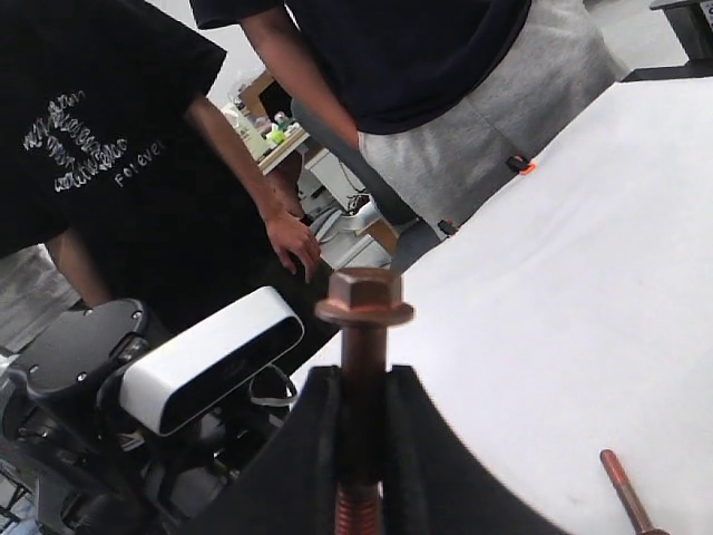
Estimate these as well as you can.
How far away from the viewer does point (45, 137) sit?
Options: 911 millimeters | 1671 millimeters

911 millimeters

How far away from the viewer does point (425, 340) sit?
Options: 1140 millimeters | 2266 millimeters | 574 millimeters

574 millimeters

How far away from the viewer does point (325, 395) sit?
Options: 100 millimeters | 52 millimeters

100 millimeters

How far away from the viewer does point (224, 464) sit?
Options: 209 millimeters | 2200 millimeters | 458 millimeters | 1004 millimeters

209 millimeters

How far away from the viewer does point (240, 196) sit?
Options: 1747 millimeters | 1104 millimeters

1104 millimeters

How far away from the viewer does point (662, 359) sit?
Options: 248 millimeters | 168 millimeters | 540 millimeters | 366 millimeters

366 millimeters

